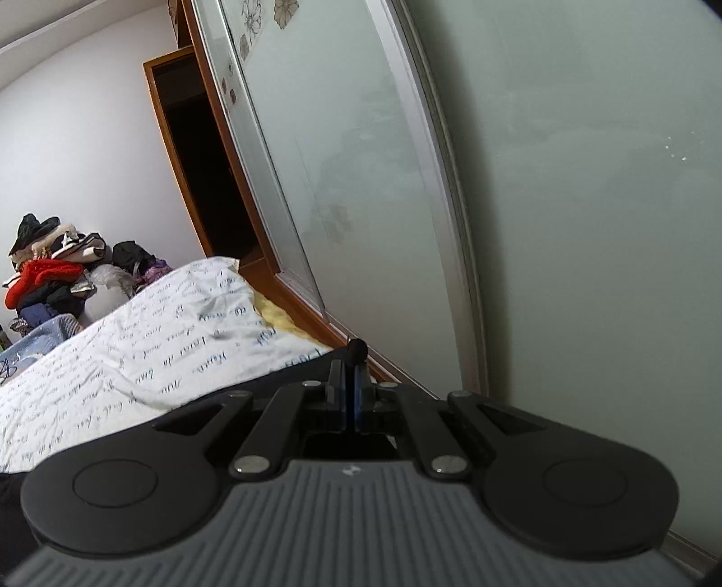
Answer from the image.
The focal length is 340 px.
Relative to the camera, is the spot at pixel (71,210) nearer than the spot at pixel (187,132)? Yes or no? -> Yes.
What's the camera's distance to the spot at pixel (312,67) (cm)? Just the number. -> 51.0
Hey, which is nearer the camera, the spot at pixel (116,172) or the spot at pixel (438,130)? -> spot at pixel (438,130)
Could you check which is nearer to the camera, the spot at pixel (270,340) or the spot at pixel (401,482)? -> spot at pixel (401,482)
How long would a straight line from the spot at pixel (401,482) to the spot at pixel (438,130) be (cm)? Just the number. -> 33.5
